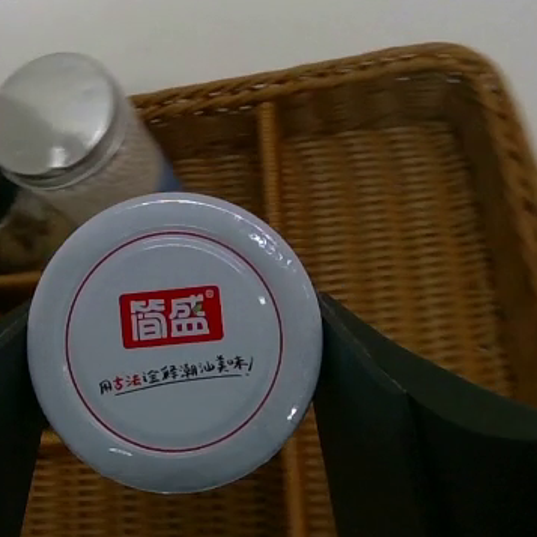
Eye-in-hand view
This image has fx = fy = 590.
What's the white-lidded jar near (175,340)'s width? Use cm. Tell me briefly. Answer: The width of the white-lidded jar near (175,340) is 6.0 cm.
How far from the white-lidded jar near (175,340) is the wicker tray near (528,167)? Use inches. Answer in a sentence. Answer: The white-lidded jar near (175,340) lies at a distance from the wicker tray near (528,167) of about 9.0 in.
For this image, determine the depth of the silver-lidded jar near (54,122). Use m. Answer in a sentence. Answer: The silver-lidded jar near (54,122) lies at roughly 0.236 m from the camera.
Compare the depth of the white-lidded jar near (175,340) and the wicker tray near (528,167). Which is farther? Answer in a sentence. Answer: Of the pair the white-lidded jar near (175,340) and the wicker tray near (528,167), the one farther out is the wicker tray.
